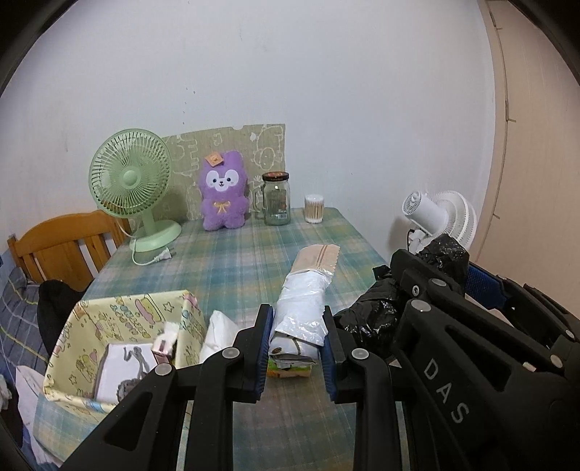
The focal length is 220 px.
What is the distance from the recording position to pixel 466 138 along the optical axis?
0.691 m

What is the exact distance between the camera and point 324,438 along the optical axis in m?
0.177

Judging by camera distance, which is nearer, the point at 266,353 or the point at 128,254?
the point at 266,353

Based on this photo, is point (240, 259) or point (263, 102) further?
point (263, 102)

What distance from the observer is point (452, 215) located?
0.607 meters

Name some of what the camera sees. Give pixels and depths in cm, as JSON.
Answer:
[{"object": "white packet", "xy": [303, 308], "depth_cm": 10.4}]

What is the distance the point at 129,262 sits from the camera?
46.2 cm

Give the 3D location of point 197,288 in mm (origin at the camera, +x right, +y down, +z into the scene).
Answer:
(-180, 67, 391)

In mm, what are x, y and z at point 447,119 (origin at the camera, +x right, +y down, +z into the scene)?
(650, -561, 638)

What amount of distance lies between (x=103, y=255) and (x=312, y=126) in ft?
2.866

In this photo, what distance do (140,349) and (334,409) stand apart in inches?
10.88

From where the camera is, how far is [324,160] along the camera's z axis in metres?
0.664

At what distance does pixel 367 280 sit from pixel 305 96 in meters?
0.547

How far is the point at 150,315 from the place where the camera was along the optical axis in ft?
0.779

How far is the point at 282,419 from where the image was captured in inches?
7.86

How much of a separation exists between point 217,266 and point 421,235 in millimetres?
657

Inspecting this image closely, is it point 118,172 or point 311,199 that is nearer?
point 118,172

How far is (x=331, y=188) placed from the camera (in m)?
0.719
